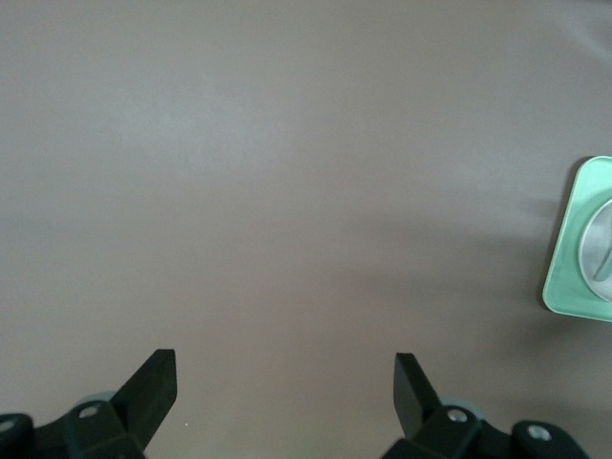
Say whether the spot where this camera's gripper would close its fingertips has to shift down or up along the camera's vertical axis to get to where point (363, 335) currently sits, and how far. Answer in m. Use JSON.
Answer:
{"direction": "down", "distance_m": 0.114}

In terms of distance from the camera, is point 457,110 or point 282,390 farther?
point 282,390

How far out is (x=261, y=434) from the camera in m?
0.675

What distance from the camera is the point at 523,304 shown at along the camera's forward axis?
24.91 inches

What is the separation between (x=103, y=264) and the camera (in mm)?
629

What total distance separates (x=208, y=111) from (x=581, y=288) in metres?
0.685

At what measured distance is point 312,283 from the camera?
2.068 feet

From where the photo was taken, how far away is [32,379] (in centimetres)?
66.4

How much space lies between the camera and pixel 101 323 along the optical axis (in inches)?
25.43

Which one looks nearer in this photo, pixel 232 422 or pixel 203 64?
pixel 203 64

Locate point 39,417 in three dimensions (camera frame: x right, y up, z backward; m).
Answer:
(-0.493, -0.337, -0.674)

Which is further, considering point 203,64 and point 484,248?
point 484,248

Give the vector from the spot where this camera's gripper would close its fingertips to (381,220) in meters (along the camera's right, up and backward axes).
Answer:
(0.129, 0.084, -0.448)

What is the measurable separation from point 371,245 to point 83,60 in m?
0.545

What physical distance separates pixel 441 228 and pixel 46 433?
1.939 feet

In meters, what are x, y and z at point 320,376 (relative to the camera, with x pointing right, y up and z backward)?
(0.021, -0.253, -0.656)

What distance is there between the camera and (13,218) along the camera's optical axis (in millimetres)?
618

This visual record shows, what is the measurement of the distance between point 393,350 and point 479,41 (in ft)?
1.710

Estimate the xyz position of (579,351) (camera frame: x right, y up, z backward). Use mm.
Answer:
(474, -207, -644)

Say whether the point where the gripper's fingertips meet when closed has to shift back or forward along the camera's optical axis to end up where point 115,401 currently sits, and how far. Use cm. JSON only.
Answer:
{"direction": "back", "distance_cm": 4.7}

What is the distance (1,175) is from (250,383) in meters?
0.546

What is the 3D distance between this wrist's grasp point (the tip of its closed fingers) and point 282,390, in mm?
544

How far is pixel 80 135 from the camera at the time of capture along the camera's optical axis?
596mm

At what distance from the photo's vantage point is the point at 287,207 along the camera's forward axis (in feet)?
2.005

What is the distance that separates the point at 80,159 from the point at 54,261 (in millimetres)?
182
